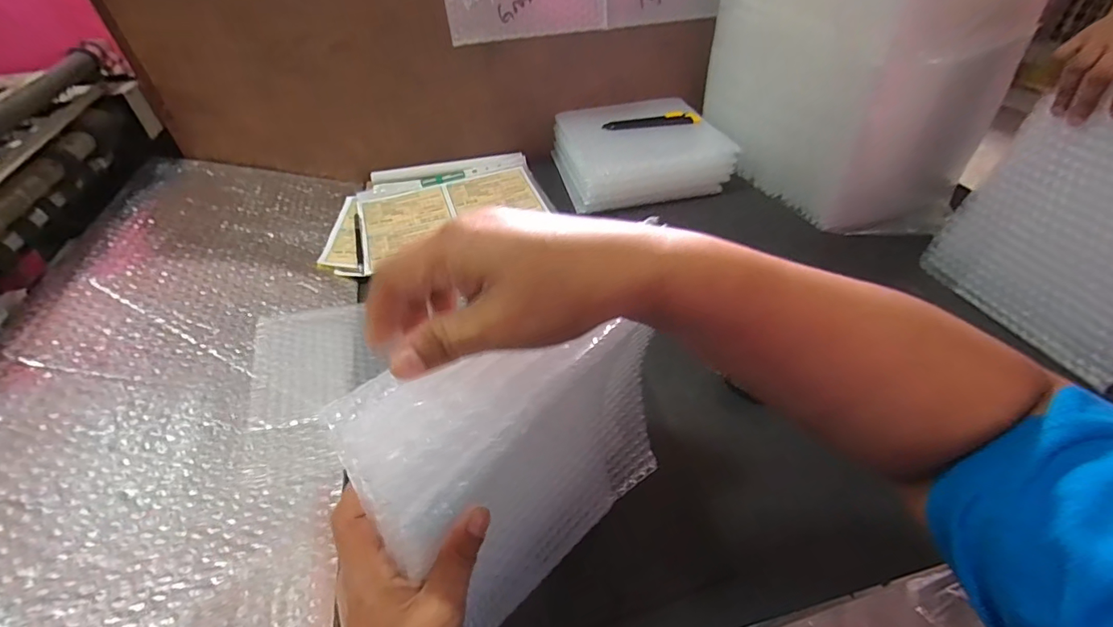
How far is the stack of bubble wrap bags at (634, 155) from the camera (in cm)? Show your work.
Edges: (557, 170), (736, 143)
Real size: about 31.9 cm
Size in pixels = sqrt((736 - 557)^2 + (170 - 143)^2) = 181 px
Focal length: about 480 px
Distance = focal length * real size / size in pixels = 480 * 31.9 / 181 = 84.6 cm
